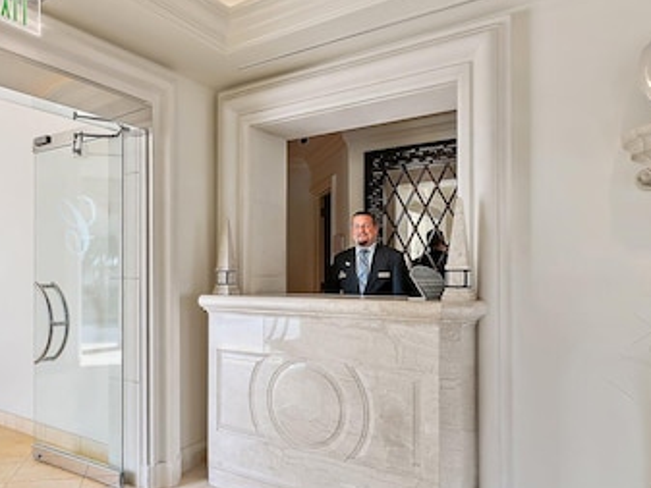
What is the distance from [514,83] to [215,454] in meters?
2.59

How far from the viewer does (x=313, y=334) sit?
2713mm

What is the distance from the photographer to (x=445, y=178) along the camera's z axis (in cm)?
490

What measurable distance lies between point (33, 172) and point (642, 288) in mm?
3895

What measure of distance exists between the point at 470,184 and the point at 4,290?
3.57 metres

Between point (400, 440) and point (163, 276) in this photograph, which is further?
point (163, 276)

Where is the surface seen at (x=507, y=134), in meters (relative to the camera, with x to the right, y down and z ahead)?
(0.84, -0.52, 2.69)

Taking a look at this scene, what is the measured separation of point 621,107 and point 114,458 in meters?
3.28

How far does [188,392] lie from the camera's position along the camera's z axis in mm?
3214

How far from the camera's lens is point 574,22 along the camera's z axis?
2.64m

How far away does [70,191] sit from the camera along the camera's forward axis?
3424mm

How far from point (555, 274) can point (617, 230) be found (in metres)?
0.31

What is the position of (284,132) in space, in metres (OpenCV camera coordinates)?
(-0.32, -0.77, 3.61)

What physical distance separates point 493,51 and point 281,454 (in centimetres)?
234

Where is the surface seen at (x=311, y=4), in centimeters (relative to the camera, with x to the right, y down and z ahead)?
(-10, -121, 270)

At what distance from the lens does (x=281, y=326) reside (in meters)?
2.80

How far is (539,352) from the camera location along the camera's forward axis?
8.55ft

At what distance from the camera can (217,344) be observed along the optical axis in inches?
118

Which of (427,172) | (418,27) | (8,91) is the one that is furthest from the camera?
(427,172)

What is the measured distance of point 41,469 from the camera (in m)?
3.04

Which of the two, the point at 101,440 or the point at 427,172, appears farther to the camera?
the point at 427,172

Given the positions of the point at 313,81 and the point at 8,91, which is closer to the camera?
the point at 8,91

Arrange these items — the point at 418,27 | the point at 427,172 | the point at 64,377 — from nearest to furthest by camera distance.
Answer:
the point at 418,27
the point at 64,377
the point at 427,172
